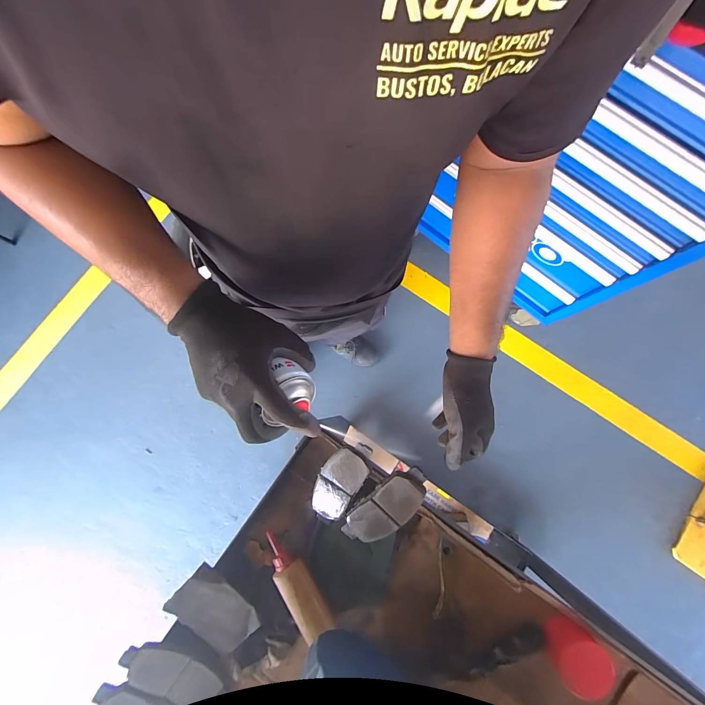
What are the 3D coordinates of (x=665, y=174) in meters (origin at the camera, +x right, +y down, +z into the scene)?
(0.577, -0.329, 0.612)

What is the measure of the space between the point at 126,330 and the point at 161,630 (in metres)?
1.122

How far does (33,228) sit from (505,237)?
1991mm

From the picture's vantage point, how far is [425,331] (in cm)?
140.0

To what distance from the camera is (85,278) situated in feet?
4.475

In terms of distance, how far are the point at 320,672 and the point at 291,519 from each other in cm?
17.7

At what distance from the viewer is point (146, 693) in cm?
42.2

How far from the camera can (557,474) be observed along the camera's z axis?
1.343 meters

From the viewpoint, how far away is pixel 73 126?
0.187 metres

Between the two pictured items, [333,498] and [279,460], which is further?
[279,460]

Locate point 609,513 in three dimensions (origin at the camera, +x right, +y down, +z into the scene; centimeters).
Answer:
(101.2, 63.5, 130.8)

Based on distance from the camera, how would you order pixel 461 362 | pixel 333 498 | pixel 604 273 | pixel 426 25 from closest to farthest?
pixel 426 25 < pixel 461 362 < pixel 333 498 < pixel 604 273

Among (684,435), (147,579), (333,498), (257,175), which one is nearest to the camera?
(257,175)

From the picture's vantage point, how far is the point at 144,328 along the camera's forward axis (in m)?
1.352

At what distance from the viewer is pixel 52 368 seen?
132.5cm

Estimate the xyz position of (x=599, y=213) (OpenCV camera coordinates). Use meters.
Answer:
(0.555, -0.311, 0.745)

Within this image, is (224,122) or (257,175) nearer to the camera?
(224,122)

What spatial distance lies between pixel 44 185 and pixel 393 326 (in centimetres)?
120.5

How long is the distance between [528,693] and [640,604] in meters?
1.288

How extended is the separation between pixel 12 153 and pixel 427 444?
1.278 meters

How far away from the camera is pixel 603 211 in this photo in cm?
73.6

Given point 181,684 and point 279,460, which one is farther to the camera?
point 279,460

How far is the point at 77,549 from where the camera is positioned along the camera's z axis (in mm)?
1320
